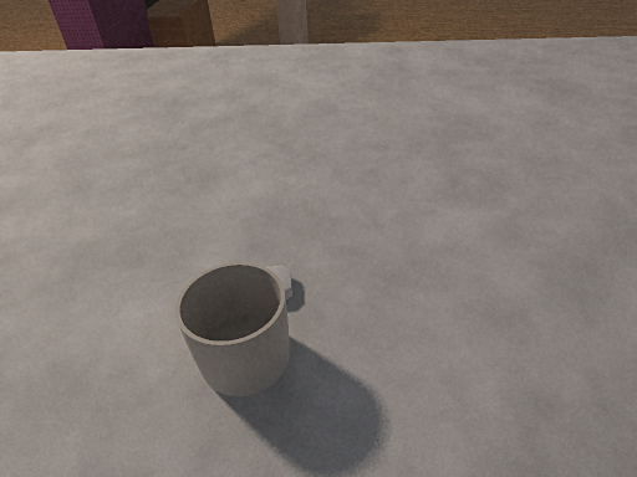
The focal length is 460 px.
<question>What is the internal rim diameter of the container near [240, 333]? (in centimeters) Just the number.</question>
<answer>5.3</answer>
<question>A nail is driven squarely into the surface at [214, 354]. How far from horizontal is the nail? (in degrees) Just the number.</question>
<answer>1</answer>
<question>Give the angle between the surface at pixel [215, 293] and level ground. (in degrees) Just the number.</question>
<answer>88</answer>
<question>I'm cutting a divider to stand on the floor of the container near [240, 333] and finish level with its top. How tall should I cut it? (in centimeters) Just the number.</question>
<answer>4.3</answer>
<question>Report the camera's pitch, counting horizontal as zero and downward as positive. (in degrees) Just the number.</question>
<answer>41</answer>
